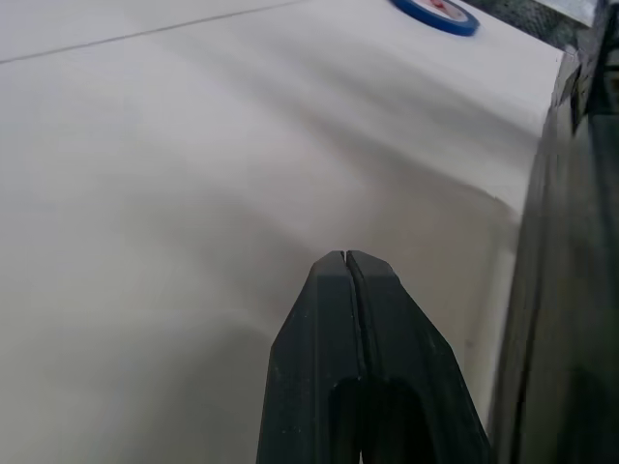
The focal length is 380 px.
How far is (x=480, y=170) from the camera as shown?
21.5cm

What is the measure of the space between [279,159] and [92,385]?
0.359ft

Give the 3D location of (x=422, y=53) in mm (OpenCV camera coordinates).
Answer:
(101, -161, 332)

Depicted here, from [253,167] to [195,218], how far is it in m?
0.039

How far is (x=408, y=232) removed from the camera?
159mm

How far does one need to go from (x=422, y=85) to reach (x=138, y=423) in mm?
272

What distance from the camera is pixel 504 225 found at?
0.183 m

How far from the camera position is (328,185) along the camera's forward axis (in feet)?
0.540

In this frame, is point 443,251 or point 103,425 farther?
point 443,251

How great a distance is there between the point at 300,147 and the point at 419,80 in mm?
155

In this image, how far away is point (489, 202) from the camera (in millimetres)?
194

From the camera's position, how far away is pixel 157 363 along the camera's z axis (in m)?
0.096

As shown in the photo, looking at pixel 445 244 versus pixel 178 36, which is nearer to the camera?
pixel 445 244

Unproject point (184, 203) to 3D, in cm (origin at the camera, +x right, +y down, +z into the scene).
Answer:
(-4.3, -1.1, 13.4)

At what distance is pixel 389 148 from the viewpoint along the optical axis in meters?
0.199

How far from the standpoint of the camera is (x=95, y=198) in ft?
0.405

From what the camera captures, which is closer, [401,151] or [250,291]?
[250,291]

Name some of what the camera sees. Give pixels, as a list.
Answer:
- tape (433, 13)
